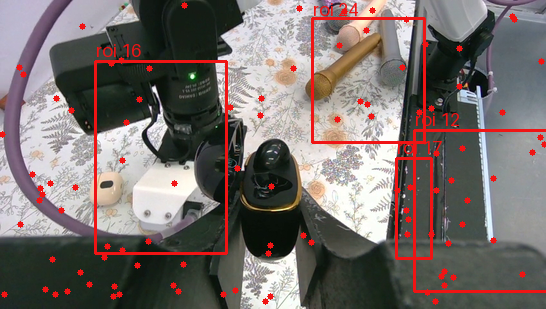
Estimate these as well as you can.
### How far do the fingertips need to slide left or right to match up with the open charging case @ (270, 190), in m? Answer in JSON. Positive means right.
{"right_m": 0.001}

